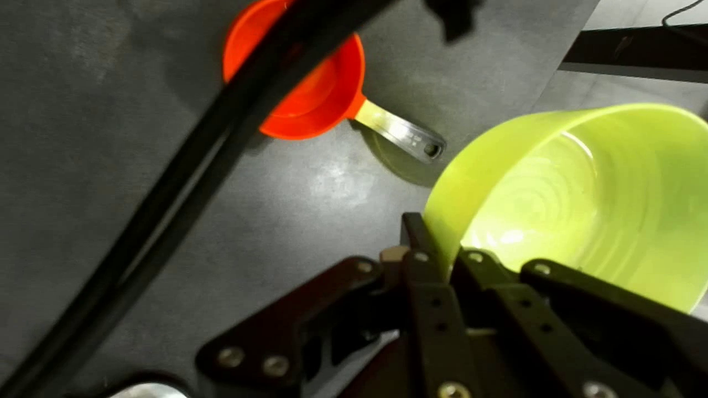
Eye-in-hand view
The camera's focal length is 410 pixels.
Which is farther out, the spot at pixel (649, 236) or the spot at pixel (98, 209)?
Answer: spot at pixel (98, 209)
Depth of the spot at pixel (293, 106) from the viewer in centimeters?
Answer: 25.3
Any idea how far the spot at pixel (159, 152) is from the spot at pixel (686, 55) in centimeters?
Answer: 67.4
